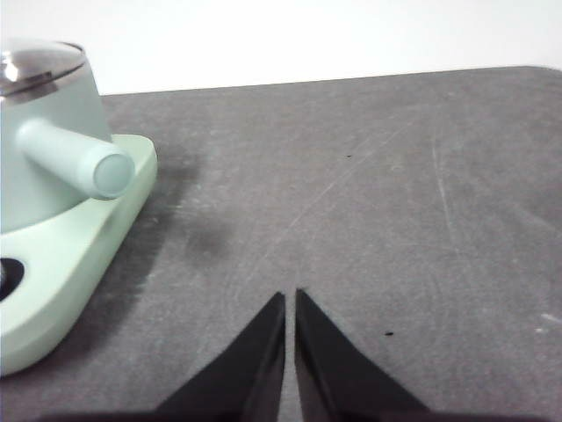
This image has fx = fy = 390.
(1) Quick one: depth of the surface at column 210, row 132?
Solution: around 53.3cm
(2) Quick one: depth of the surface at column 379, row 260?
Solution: around 30.8cm
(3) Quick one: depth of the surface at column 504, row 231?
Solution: around 32.7cm
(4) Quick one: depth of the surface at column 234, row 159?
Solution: around 46.4cm
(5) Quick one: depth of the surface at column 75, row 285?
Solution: around 23.6cm
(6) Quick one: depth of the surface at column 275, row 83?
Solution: around 69.4cm
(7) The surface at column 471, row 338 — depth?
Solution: around 24.5cm
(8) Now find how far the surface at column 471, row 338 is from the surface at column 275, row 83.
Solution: around 55.6cm
